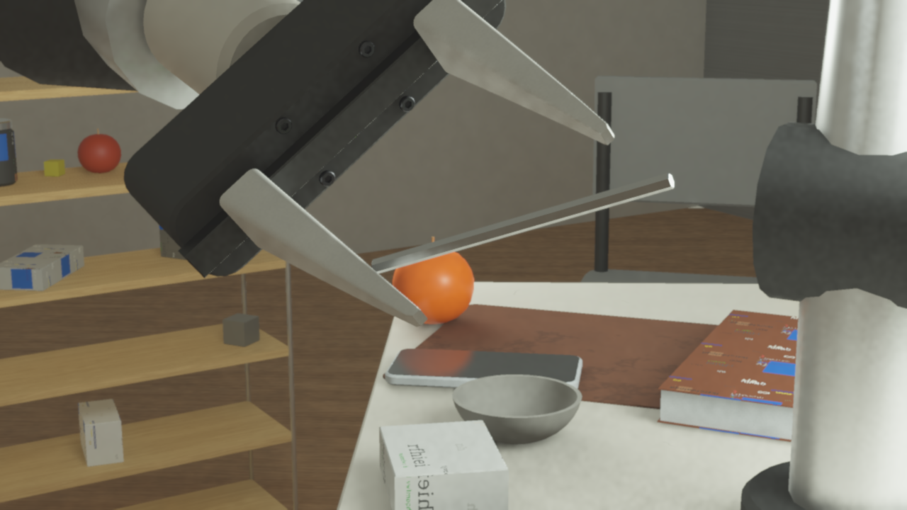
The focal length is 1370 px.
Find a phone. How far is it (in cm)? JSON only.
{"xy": [476, 366], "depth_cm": 104.3}
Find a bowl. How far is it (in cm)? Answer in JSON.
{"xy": [518, 403], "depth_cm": 96.0}
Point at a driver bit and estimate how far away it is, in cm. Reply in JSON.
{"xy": [525, 222], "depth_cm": 33.9}
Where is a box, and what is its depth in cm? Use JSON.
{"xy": [443, 467], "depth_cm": 80.2}
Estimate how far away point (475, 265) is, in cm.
472.6
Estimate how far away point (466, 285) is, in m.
1.163
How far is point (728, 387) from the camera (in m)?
0.944
